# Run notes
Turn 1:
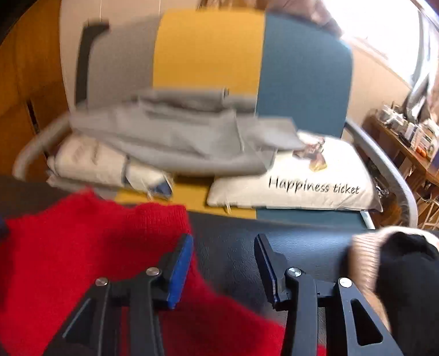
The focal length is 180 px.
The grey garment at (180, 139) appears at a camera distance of 45.3 cm.
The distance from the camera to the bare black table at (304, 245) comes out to 16.2 cm.
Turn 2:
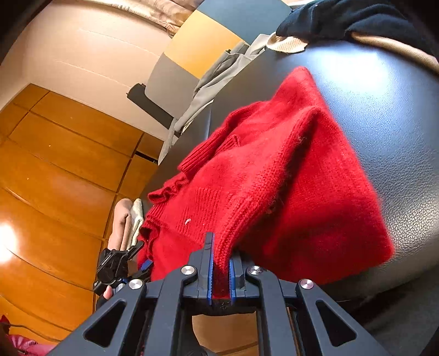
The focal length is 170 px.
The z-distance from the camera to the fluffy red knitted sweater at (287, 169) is 11.8 cm.
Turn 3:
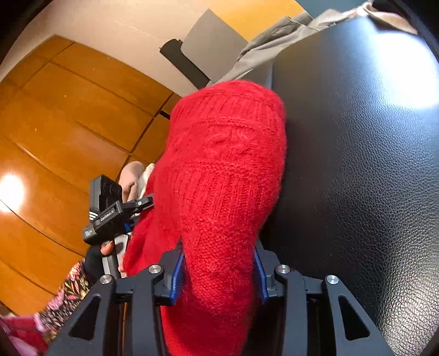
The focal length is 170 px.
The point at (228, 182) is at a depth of 10.5 cm.
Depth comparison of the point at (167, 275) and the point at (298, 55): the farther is the point at (298, 55).
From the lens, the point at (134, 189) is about 51.0 cm away.
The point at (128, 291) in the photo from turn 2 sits 6.1 cm from the camera.
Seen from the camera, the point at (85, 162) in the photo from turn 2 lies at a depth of 103.0 cm.
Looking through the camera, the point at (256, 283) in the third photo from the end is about 13.5 cm away.
